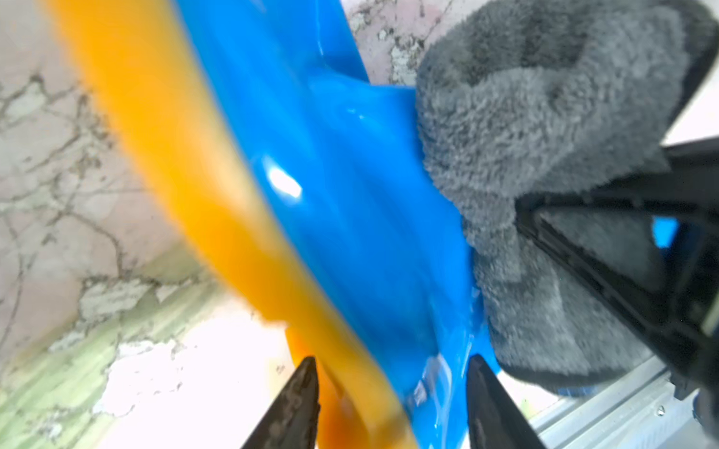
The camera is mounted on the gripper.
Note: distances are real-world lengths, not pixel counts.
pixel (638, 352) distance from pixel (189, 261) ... 16 cm
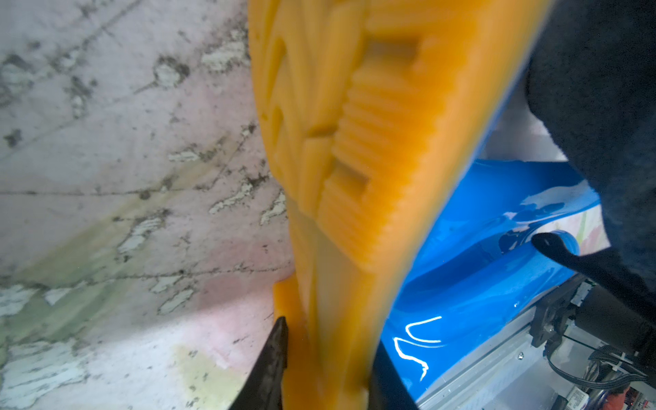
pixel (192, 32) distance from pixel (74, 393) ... 14 cm
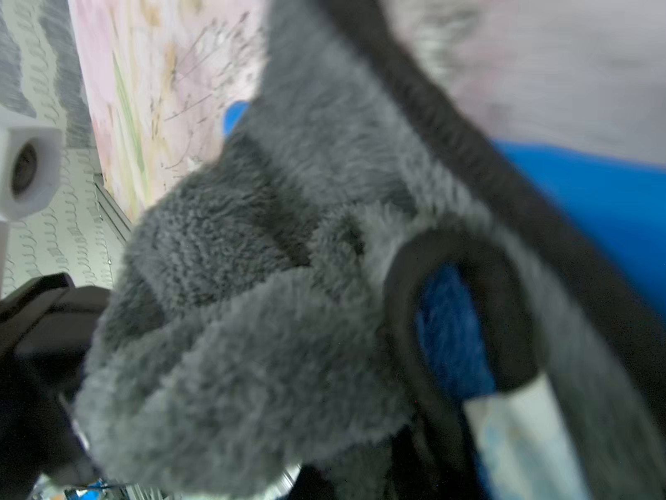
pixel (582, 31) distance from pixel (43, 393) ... 19 cm
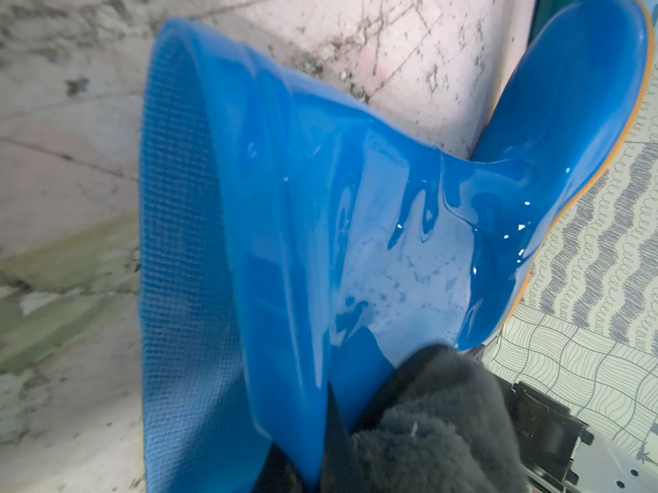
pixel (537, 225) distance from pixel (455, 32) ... 13 cm
